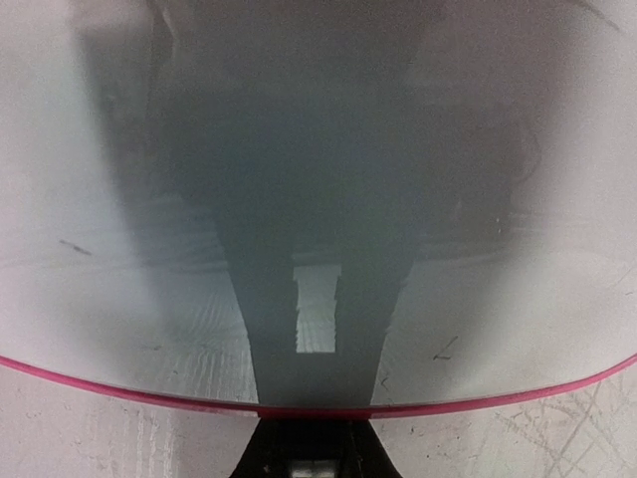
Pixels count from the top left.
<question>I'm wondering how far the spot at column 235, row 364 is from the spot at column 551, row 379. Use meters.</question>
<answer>Straight line: 0.119 m.</answer>
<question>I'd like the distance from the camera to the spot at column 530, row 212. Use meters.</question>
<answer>Around 0.081 m.</answer>
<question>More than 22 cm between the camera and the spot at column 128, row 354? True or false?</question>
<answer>false</answer>
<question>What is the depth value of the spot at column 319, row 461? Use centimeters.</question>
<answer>7.9 cm.</answer>
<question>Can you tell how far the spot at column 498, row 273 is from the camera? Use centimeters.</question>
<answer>The camera is 8.7 cm from the spot at column 498, row 273.</answer>
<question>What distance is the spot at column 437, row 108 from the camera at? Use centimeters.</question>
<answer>Roughly 7.2 cm from the viewpoint.</answer>
